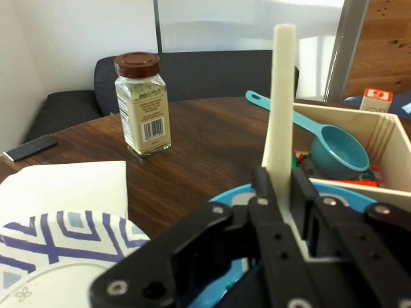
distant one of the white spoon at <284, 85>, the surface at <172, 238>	The white spoon at <284, 85>
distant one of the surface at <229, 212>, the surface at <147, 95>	The surface at <147, 95>
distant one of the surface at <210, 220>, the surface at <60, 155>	The surface at <60, 155>
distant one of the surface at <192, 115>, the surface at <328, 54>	The surface at <328, 54>
